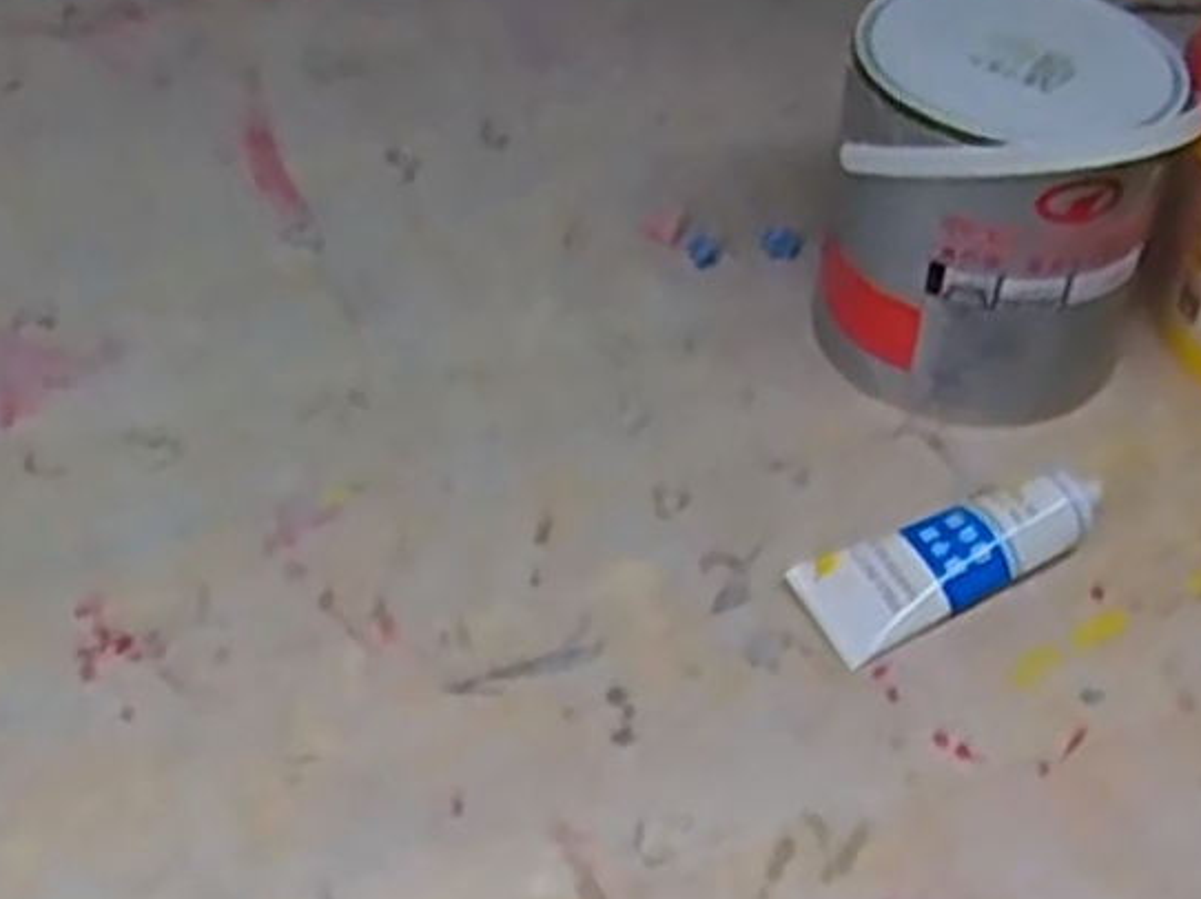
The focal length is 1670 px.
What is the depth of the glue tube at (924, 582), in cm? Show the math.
Opposite edges: (821, 631), (1097, 482)
Actual size ≈ 13.7 cm
Size in pixels = √((1097 − 821)² + (631 − 482)²) = 314 px
Distance = focal length × actual size / size in pixels = 1670 × 13.7 / 314 = 72.9 cm
